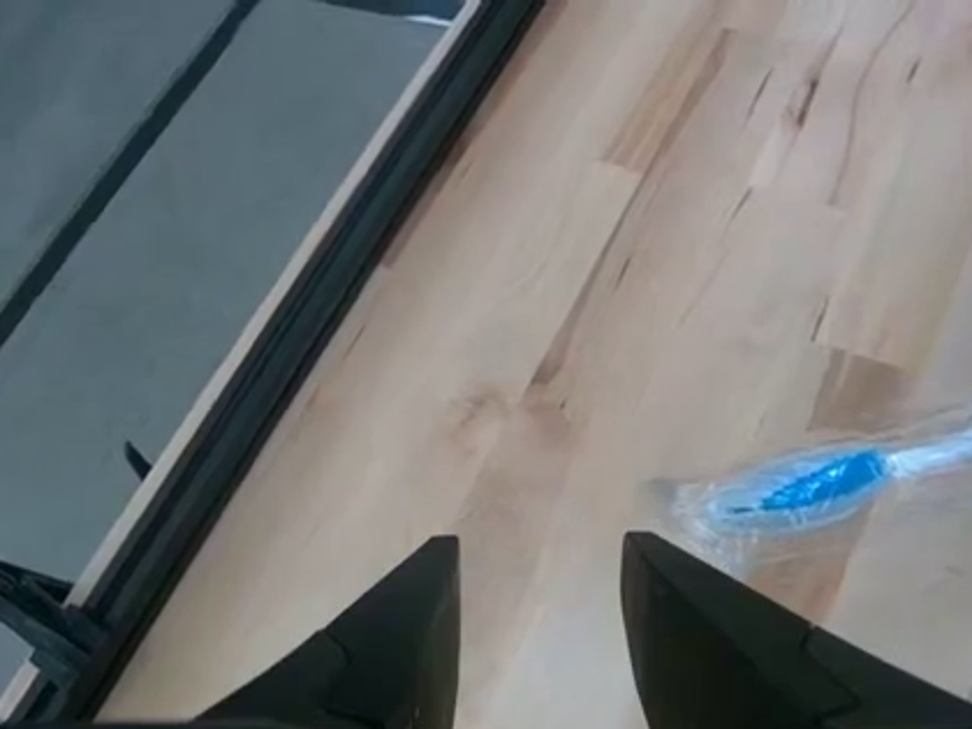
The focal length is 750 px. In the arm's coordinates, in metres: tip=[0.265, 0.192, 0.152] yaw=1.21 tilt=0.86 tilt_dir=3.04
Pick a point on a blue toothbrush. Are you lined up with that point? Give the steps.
Blue toothbrush: at (938, 447)
Spot straight below the gripper: (649, 695)
Offset right in the image: about 0.066 m
Offset up in the image: about 0.026 m
Image right, in the arm's axes = (cos(yaw), sin(yaw)) = (cos(1.21), sin(1.21)) = (0.353, 0.936)
Image up, in the arm's axes = (-sin(yaw), cos(yaw)) = (-0.936, 0.353)
Move = offset right * image right + offset up * image up = 0.066 * (0.353, 0.936) + 0.026 * (-0.936, 0.353) = (-0.001, 0.071) m
New position = tip + move = (0.265, 0.192) + (-0.001, 0.071) = (0.264, 0.263) m
Length of the move = sqrt((-0.001)^2 + 0.071^2) = 0.071 m
Lined up (within 0.02 m)? 0.071 >= 0.02, so no
